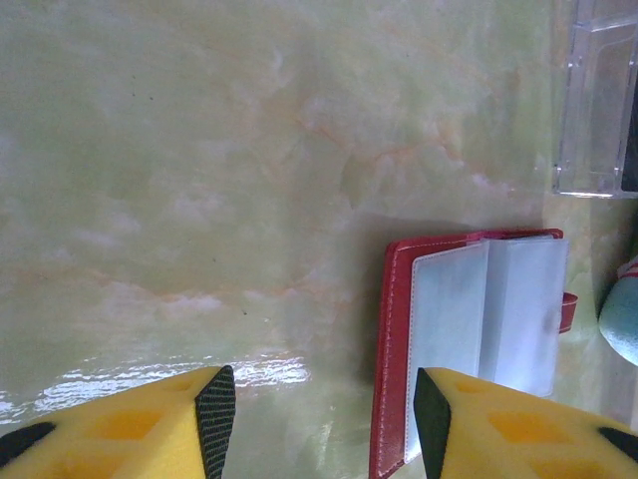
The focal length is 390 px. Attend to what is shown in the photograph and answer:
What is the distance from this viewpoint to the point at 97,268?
107 millimetres

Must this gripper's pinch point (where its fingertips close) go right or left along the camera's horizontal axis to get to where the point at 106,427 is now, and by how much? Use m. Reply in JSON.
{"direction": "left", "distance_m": 0.037}

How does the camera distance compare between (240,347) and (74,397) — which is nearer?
(74,397)

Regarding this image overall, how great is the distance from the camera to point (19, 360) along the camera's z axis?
10.0cm

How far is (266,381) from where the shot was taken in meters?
0.144

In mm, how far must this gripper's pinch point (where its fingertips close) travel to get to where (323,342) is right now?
63

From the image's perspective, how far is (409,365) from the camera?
0.164 metres

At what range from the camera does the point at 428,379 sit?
84 mm

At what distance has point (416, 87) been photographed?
16.4 centimetres

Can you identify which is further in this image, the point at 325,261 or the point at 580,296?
the point at 580,296

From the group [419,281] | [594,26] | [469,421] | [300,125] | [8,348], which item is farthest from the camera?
[594,26]

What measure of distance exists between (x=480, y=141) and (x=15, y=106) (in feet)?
0.609

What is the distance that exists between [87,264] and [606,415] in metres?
0.463

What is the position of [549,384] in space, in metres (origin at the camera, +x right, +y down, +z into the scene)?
(0.138, 0.087, 0.232)

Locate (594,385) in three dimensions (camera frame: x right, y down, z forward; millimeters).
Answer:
(245, 130, 344)

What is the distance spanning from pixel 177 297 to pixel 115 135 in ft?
0.164

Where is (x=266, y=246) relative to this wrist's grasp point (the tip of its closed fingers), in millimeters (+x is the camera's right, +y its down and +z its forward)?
(-19, -27, 40)

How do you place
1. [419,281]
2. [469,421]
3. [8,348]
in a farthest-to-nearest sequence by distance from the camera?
[419,281] > [8,348] > [469,421]

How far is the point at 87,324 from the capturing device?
10.7 cm

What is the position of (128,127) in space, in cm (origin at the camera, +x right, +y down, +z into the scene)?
(-5.2, -3.0, 10.6)

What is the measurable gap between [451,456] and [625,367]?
0.430m

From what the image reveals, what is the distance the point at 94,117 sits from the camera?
0.101 m

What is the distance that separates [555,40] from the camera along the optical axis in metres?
0.221

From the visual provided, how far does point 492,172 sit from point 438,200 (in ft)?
0.150

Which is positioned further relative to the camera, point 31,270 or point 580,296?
point 580,296

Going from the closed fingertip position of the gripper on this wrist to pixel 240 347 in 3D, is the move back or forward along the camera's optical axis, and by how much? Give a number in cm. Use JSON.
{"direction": "forward", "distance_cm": 4.1}
